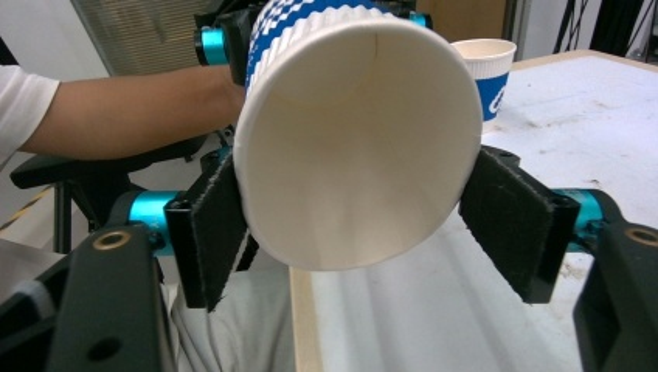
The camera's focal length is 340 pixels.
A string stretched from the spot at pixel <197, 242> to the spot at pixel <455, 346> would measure 179 millimetres.
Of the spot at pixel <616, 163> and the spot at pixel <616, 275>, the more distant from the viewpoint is the spot at pixel <616, 163>.
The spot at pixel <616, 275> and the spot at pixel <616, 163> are 331 millimetres apart.
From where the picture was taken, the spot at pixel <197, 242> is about 74 millimetres away.
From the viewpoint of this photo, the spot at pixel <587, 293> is 74 millimetres away.
